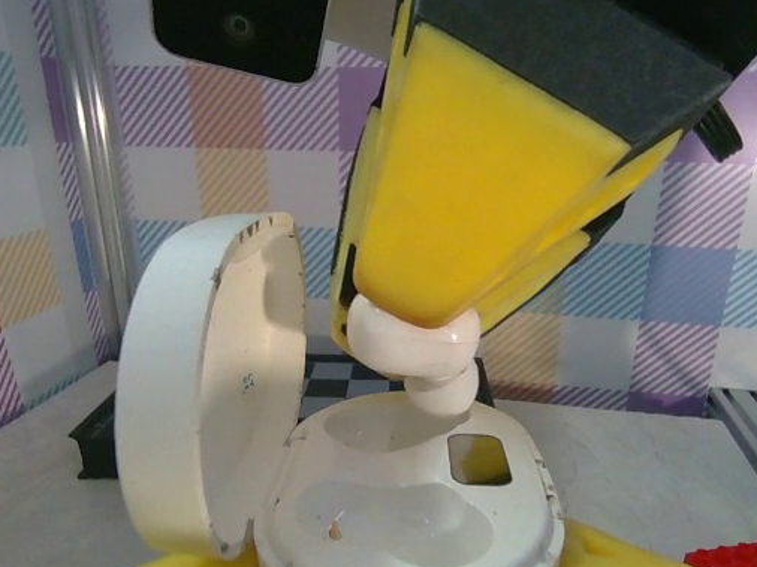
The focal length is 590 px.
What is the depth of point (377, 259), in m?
0.084
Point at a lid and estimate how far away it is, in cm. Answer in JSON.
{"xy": [169, 416], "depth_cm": 5.5}
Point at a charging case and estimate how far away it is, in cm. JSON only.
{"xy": [403, 527], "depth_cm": 6.8}
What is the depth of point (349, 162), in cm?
66.6
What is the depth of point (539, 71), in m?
0.081
